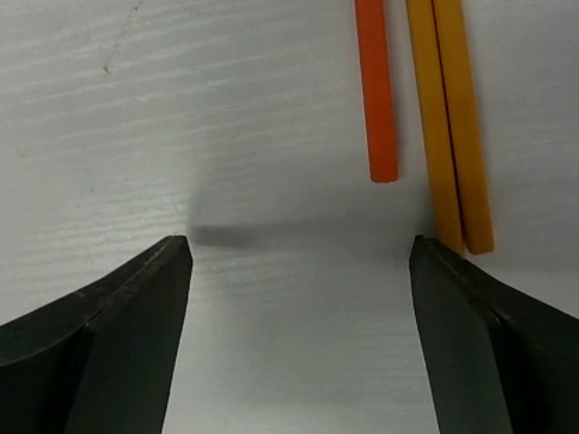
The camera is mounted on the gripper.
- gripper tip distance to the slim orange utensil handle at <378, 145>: 36 millimeters
